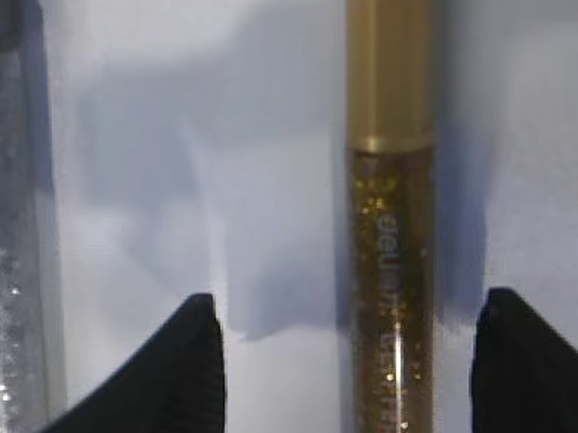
1. Can you tell how far the gold glue stick at (391, 277) is from the camera (cm)? Format: JSON
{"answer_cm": 11.4}
2. L/R offset to the gold glue stick at (391, 277) from the tips (cm)? Format: JSON Use signs: + is right.
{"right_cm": 0.7}
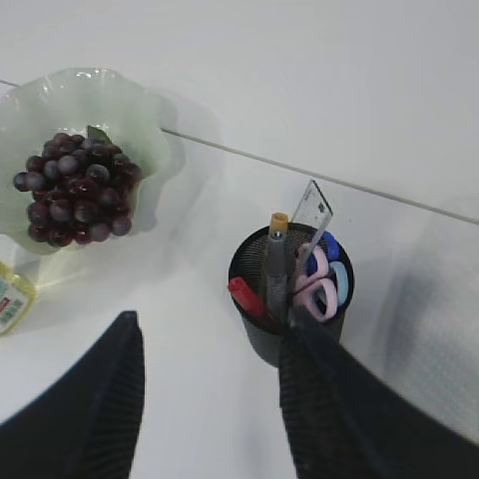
3. Can you tell how far the red stick at (245, 295) is from the camera (cm)? Format: JSON
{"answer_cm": 30.5}
4. L/R offset to the red stick at (245, 295) from the tips (cm)? Format: JSON Positive means right.
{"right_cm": 2.5}
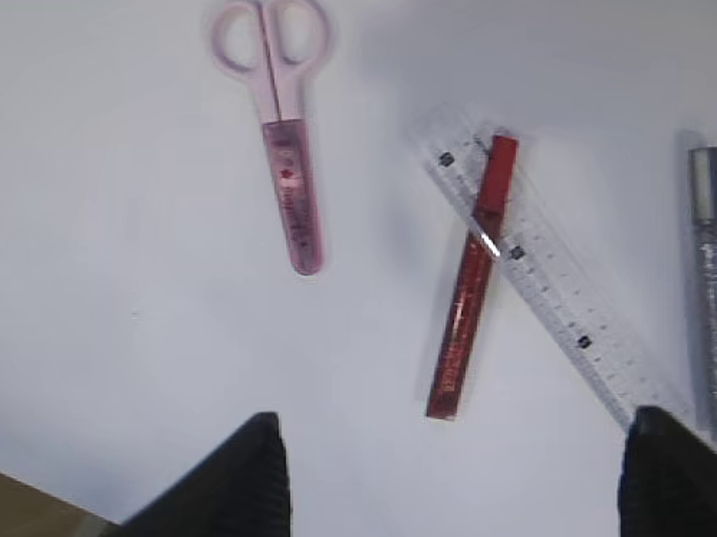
5. Can you tell how far the scissors at (282, 138) is from the camera (cm)? Format: JSON
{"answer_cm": 31.4}
6. L/R offset to the scissors at (282, 138) from the tips (cm)? Format: JSON Count right as positive.
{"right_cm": -7.0}
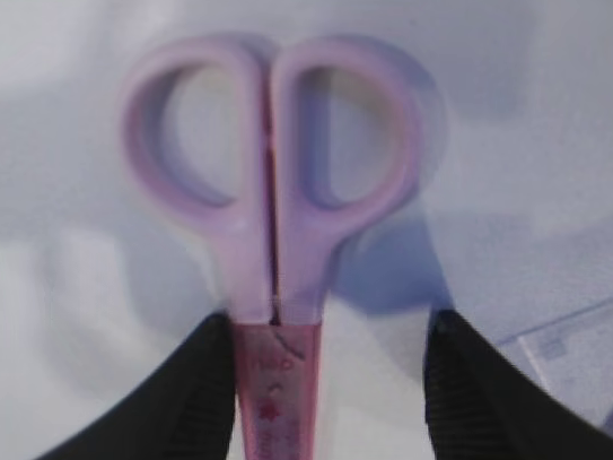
7. Can you tell how far the pink scissors at (271, 200) is from the camera (cm)? Format: JSON
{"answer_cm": 10.5}
8. L/R offset to the pink scissors at (271, 200) from the tips (cm)? Format: JSON Use signs: + is right.
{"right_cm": -1.1}
